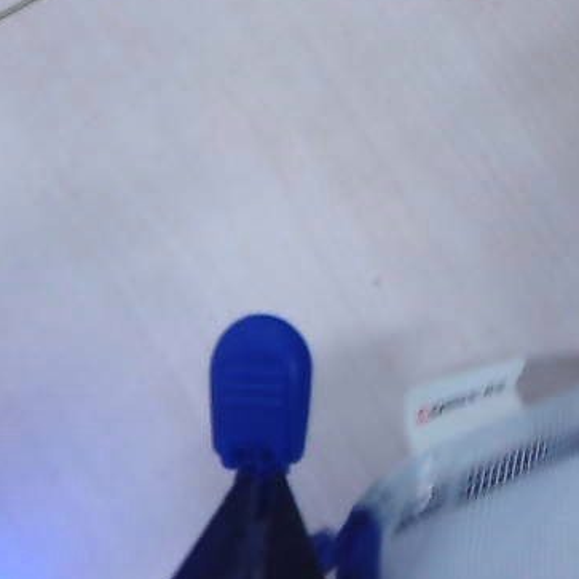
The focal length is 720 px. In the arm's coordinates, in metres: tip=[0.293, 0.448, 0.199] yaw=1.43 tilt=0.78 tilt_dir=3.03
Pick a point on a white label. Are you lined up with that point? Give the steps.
White label: pixel (452, 405)
Spot straight below the gripper: (326, 414)
Offset right in the image: about 0.043 m
Offset up in the image: about 0.003 m
Image right, in the arm's axes = (cos(yaw), sin(yaw)) = (cos(1.43), sin(1.43)) = (0.140, 0.990)
Image up, in the arm's axes = (-sin(yaw), cos(yaw)) = (-0.990, 0.140)
Move = offset right * image right + offset up * image up = 0.043 * (0.140, 0.990) + 0.003 * (-0.990, 0.140) = (0.003, 0.043) m
Target = tip + move = (0.293, 0.448) + (0.003, 0.043) = (0.296, 0.491) m
Length of the move = sqrt(0.003^2 + 0.043^2) = 0.043 m
Lined up (within 0.02 m)? 0.043 >= 0.02, so no
